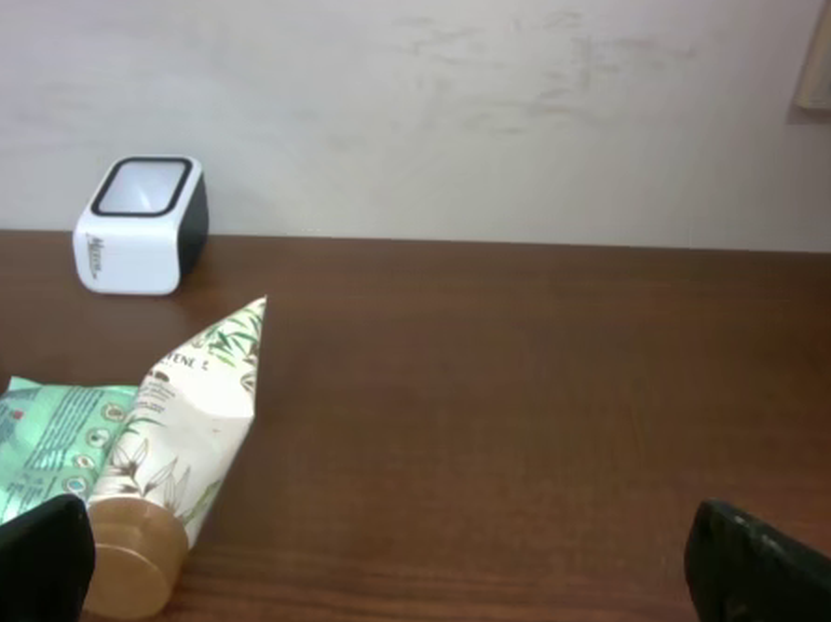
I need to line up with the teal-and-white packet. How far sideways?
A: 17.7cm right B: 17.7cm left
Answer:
B
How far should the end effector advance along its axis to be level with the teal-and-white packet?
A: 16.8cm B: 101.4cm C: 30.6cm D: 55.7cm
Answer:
A
